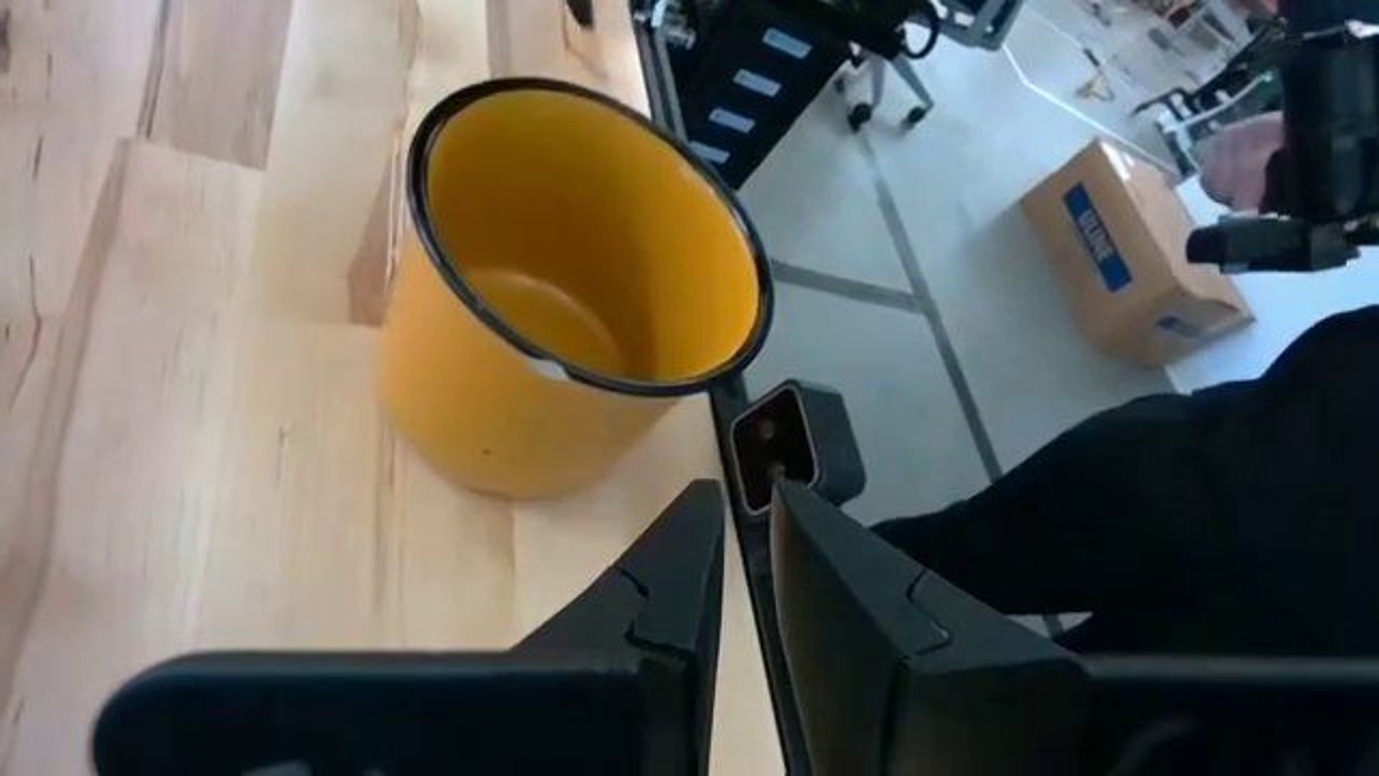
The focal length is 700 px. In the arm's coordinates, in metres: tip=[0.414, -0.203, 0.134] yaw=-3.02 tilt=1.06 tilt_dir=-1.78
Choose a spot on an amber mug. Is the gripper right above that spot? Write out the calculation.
Amber mug: pixel (582, 302)
Spot straight below the gripper: (490, 700)
Error right in the picture ~ 0.002 m
Error up in the picture ~ 0.137 m
Picture right, in the arm's axes = (cos(yaw), sin(yaw)) = (cos(-3.02), sin(-3.02)) = (-0.993, -0.121)
Picture up, in the arm's axes = (-sin(yaw), cos(yaw)) = (0.121, -0.993)
Move = error right * picture right + error up * picture up = 0.002 * (-0.993, -0.121) + 0.137 * (0.121, -0.993) = (0.015, -0.136) m
Target = tip + move = (0.414, -0.203) + (0.015, -0.136) = (0.429, -0.339) m
Length of the move = sqrt(0.015**2 + (-0.136)**2) = 0.137 m
Lined up (within 0.02 m)? 0.137 >= 0.02, so no
